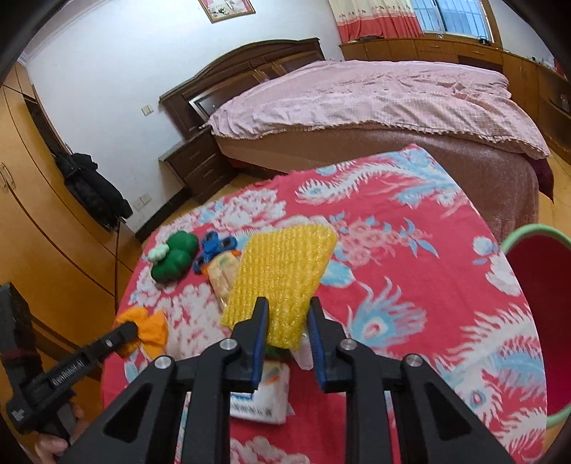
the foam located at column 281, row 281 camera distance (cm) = 13.1
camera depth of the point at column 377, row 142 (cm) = 60.5
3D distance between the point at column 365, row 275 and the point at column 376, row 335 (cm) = 5.8
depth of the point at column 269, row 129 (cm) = 98.6
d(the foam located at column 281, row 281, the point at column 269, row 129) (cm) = 105.6
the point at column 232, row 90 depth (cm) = 159.5
